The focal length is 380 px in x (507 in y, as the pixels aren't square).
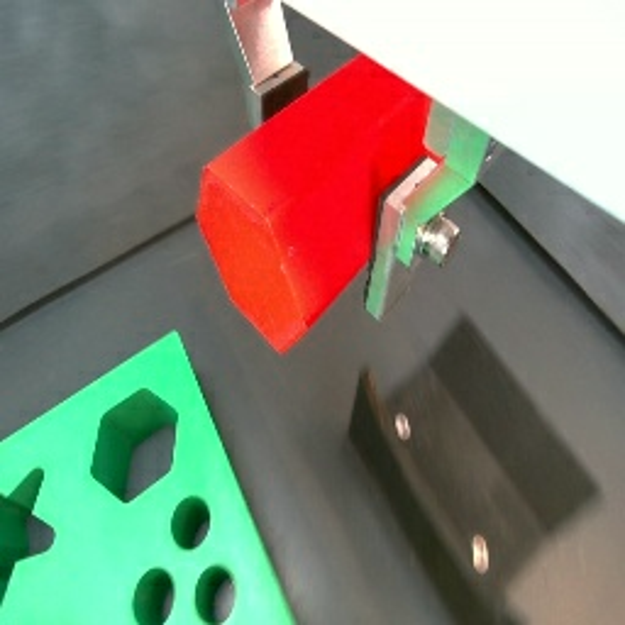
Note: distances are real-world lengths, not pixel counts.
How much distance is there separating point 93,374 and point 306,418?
0.171 meters

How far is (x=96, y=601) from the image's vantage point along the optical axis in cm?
19.4

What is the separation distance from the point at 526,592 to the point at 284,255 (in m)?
0.244

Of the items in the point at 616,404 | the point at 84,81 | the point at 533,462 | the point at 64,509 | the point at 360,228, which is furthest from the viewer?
the point at 84,81

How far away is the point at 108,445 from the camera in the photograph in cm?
24.1

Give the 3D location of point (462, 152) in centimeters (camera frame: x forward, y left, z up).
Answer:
(10.0, -4.1, 3.2)

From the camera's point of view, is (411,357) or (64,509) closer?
(64,509)

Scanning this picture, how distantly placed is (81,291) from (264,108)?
268mm

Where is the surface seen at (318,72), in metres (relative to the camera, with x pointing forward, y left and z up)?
(0.389, -0.014, 0.186)

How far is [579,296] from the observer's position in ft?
1.090

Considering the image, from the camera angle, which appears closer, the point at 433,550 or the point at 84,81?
the point at 433,550

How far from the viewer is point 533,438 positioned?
251mm

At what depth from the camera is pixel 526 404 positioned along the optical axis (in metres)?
0.254

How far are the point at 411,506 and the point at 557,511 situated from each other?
102 millimetres

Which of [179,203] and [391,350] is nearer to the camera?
[391,350]

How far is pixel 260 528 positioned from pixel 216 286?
6.21 inches

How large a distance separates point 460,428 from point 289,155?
222 mm

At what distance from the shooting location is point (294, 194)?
106 millimetres

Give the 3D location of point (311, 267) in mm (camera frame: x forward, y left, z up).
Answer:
(116, -2, 11)

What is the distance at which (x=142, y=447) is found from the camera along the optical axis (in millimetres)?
275

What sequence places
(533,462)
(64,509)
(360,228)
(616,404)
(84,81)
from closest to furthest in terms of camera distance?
(360,228), (64,509), (533,462), (616,404), (84,81)

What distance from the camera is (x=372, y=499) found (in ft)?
0.863

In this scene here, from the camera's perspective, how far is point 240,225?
112mm
